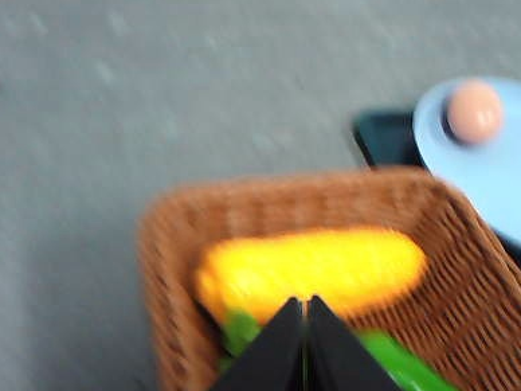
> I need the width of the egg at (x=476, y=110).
46 mm.
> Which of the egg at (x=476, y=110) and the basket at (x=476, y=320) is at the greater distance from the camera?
The egg.
